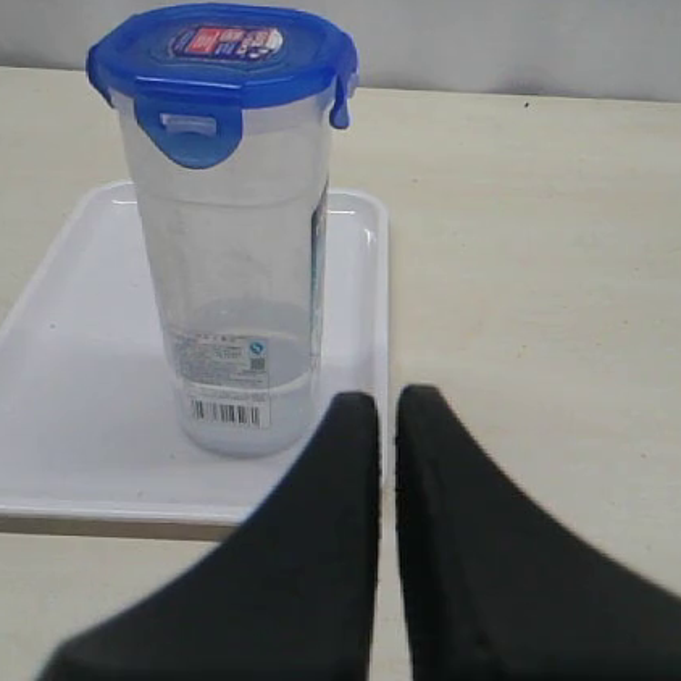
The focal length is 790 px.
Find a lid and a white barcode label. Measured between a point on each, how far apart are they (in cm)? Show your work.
Lid: at (197, 63), depth ≈ 24.2 cm
White barcode label: at (207, 410), depth ≈ 34.3 cm
Difference across the image ≈ 12.5 cm
Depth difference = 34.3 − 24.2 = 10.1 cm
Total distance = √(difference across the image² + depth difference²) = √(12.5² + 10.1²) = 16.1 cm
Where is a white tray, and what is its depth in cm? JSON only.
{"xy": [60, 430], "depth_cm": 36.6}
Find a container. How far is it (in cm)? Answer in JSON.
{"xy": [225, 92], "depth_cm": 23.1}
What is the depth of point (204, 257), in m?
0.280
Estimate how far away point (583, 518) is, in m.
0.335
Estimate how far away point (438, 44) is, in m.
0.662
